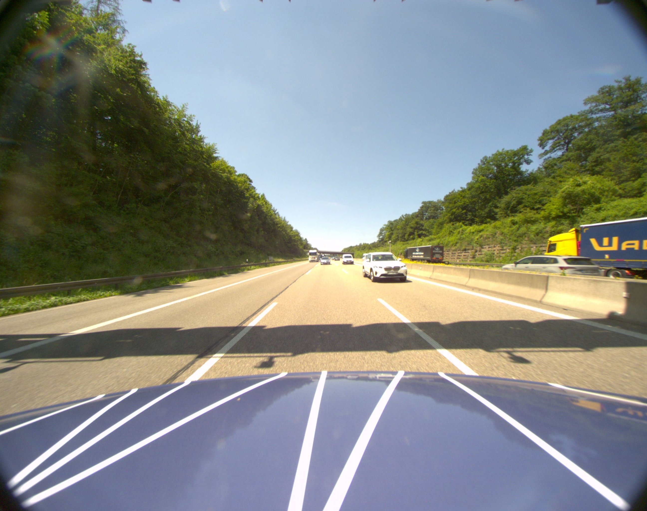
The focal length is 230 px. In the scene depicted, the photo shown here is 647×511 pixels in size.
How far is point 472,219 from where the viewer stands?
79.8 metres

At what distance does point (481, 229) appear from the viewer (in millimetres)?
44848

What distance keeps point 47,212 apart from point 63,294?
10575 millimetres

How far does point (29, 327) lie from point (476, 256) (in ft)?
177

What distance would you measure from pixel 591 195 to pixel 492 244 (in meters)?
15.5

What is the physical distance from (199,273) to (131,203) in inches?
573

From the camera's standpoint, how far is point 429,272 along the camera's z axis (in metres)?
13.9

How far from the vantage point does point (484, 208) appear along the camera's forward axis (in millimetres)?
70531

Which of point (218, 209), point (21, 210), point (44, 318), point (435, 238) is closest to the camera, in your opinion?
point (44, 318)

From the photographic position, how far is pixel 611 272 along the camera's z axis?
28.5 ft

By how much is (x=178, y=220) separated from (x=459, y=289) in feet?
105

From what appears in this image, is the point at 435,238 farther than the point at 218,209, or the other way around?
the point at 435,238

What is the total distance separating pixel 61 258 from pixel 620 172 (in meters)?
68.3

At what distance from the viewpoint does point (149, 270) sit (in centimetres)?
1636

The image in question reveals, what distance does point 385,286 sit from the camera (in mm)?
11724

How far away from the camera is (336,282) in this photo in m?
13.8

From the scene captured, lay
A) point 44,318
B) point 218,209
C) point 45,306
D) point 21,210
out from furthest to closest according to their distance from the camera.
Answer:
point 218,209
point 21,210
point 45,306
point 44,318

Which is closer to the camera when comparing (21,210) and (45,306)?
(45,306)

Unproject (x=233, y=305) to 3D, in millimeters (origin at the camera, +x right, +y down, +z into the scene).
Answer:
(-3251, 1667, 8090)

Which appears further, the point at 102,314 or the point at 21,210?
the point at 21,210

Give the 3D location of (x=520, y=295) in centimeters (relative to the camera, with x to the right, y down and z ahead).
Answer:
(623, 119, 722)

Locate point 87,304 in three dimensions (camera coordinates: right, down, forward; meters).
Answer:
(-9.37, 1.82, 8.98)

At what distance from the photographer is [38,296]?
310 inches
